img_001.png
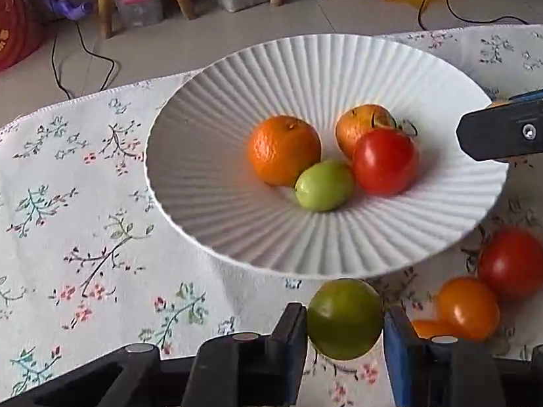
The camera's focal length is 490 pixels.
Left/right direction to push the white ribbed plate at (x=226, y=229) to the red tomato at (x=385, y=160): right.
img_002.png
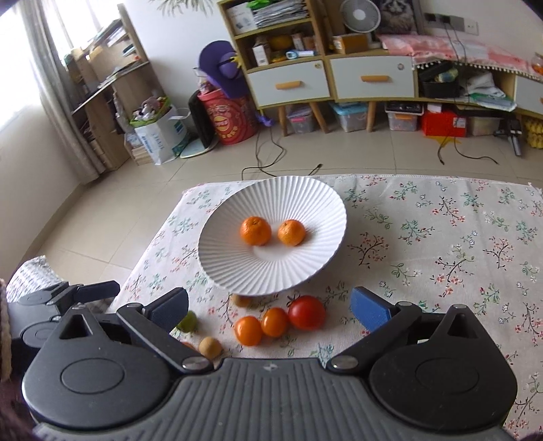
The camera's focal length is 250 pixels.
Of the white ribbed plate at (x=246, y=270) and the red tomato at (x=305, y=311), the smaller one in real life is the red tomato.
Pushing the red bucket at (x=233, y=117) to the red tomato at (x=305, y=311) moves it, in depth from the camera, closer
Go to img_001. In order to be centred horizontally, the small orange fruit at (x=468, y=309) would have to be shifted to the left.
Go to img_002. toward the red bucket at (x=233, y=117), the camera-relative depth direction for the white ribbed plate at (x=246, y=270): farther
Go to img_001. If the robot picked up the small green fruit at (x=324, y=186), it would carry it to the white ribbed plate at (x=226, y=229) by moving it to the left in the frame.
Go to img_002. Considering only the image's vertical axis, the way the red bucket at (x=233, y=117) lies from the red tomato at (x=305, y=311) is up.
